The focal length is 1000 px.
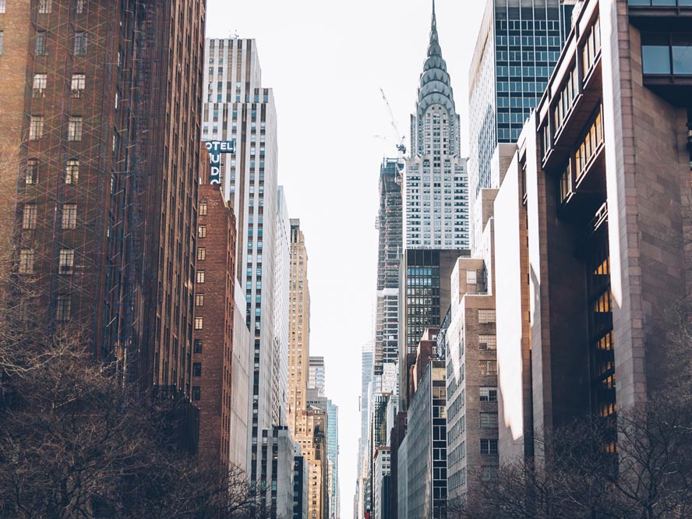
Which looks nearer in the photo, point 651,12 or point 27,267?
point 651,12

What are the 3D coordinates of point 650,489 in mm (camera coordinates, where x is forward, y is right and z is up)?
(31471, 9629, -7284)

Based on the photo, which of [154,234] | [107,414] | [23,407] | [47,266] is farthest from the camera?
[154,234]

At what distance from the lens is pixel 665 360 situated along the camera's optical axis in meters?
49.7

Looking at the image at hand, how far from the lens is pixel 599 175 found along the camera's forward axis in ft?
200

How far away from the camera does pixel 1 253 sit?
41.1 meters

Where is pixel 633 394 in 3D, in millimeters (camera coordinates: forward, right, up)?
(49098, 14213, -6672)

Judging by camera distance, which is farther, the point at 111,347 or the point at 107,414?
the point at 111,347

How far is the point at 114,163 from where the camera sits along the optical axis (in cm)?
6892

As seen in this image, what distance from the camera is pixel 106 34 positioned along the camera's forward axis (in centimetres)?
6992

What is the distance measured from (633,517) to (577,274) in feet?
122

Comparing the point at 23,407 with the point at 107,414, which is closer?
the point at 107,414

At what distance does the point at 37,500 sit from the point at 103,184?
36.9 meters

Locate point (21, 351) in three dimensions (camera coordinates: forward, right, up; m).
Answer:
(35.14, -11.41, -3.22)

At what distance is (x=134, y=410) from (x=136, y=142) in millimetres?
31082

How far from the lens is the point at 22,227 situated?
63663mm

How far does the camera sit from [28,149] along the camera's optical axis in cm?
6545

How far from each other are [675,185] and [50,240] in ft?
126

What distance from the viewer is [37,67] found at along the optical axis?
67.5m

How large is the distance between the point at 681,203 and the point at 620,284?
21.7 feet

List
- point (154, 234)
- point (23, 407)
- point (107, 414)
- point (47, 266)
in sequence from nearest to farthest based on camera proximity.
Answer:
point (107, 414), point (23, 407), point (47, 266), point (154, 234)

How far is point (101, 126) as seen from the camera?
67607 millimetres

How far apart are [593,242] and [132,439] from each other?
3926 cm
